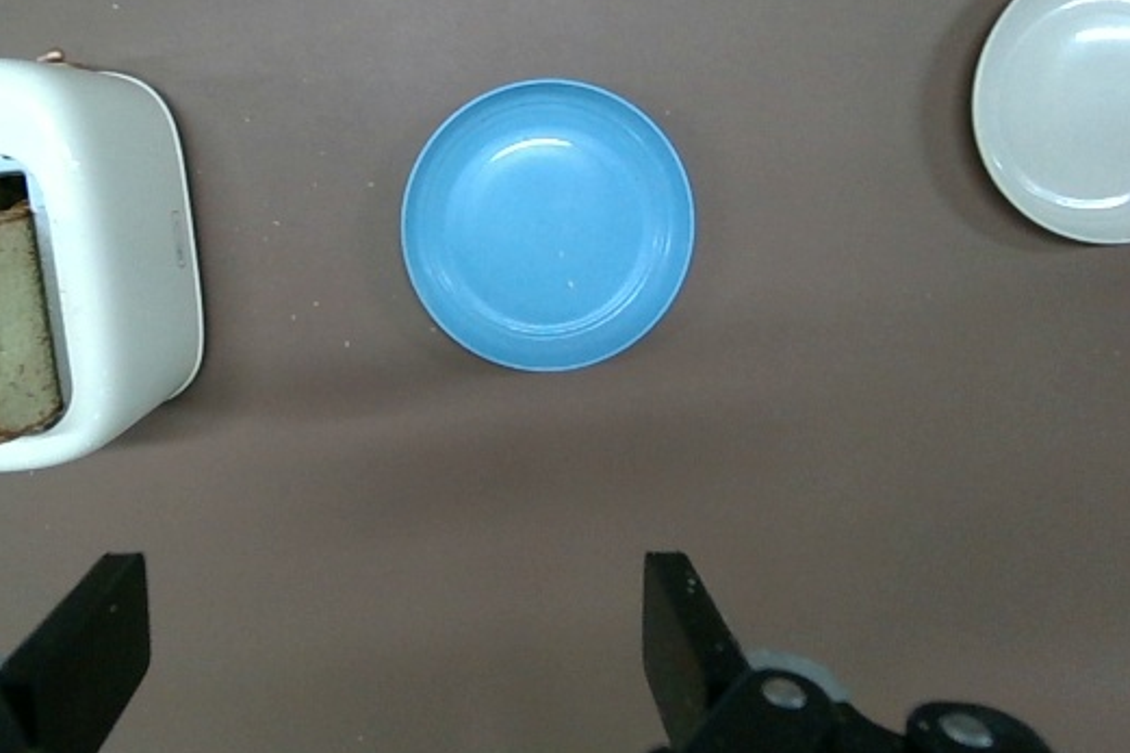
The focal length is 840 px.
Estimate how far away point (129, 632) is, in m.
0.14
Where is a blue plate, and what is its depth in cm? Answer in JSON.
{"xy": [547, 211], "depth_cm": 58.3}
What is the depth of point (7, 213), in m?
0.43
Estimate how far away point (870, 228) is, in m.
0.59
